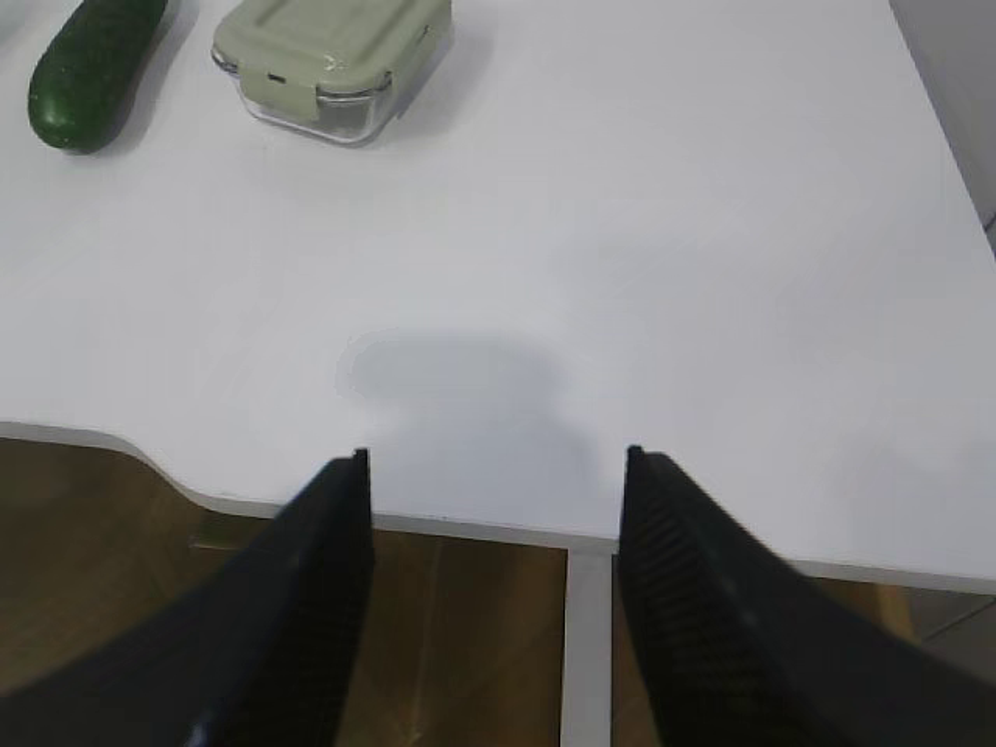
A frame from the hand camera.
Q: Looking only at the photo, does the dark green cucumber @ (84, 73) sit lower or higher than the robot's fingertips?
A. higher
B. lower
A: A
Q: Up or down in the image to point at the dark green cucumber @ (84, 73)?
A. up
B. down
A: A
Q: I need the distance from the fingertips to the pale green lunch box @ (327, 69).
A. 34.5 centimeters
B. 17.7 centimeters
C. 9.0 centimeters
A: A
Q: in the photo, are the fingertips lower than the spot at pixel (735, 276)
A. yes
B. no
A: A
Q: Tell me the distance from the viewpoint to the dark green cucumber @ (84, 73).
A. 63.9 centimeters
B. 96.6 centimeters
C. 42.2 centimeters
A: C
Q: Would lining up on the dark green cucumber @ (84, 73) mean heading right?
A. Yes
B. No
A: B
